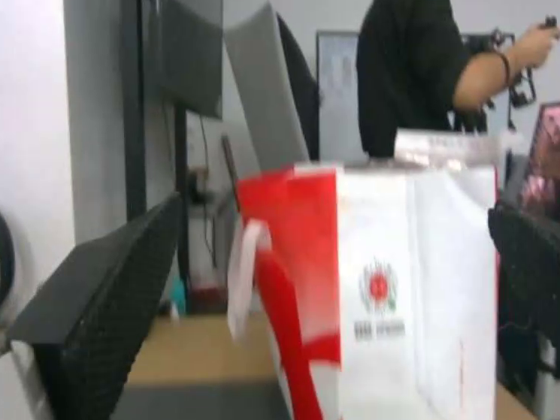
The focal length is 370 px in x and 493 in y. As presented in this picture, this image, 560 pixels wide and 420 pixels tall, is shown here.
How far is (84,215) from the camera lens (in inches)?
34.58

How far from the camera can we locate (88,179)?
2.949ft

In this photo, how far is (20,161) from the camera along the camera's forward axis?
0.84 meters

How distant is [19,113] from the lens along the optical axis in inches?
32.59

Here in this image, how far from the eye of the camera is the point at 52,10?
0.80 meters

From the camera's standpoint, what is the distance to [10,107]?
0.83 m

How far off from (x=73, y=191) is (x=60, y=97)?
0.16m

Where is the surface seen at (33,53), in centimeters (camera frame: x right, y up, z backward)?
(-52.6, 25.1, -81.1)

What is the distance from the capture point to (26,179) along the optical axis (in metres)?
0.84

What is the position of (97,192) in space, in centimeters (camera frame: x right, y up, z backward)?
(-44.7, 3.2, -92.6)

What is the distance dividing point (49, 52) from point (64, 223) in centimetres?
28.0

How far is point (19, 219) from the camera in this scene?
0.85 m

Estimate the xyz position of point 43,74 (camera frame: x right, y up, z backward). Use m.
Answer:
(-0.509, 0.221, -0.817)

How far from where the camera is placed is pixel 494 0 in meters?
2.50
